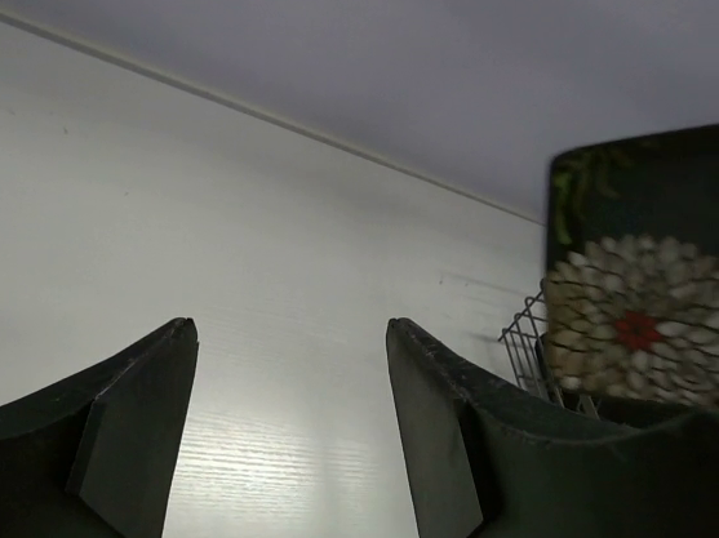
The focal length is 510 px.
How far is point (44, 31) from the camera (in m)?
0.58
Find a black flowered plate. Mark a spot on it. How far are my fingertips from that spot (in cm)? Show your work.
Where the fingertips would meet: at (289, 327), depth ≈ 14.9 cm
Black flowered plate: at (631, 284), depth ≈ 33.2 cm
Forward = object depth - fingertip depth = 33.2 - 14.9 = 18.3 cm
Right of the fingertips ≈ 22.0 cm
Down from the fingertips ≈ -0.8 cm
Distance = sqrt(forward^2 + right^2 + down^2) = sqrt(18.3^2 + 22.0^2 + (-0.8)^2) = 28.6 cm
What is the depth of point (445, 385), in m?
0.09
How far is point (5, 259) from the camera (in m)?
0.39
